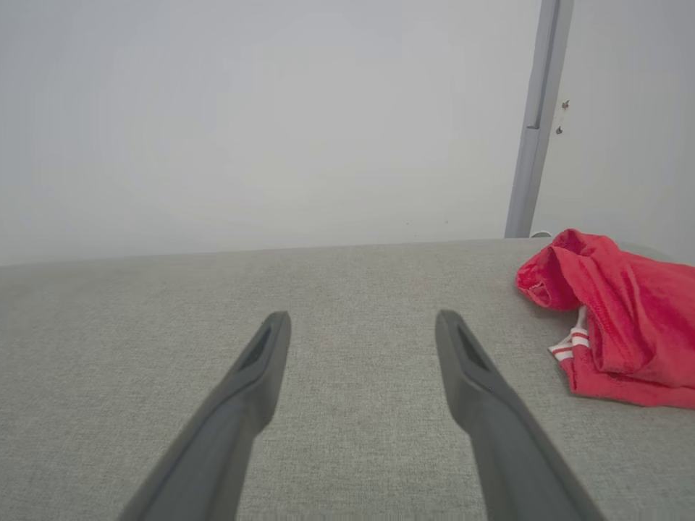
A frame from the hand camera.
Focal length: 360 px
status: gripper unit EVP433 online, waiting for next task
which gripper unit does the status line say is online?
EVP433
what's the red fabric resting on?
It's lying on the grey textured surface.
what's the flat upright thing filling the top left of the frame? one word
Wall
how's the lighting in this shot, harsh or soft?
Soft and a bit dim
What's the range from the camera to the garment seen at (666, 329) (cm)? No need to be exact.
23 cm
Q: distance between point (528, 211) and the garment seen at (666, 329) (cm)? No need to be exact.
45 cm
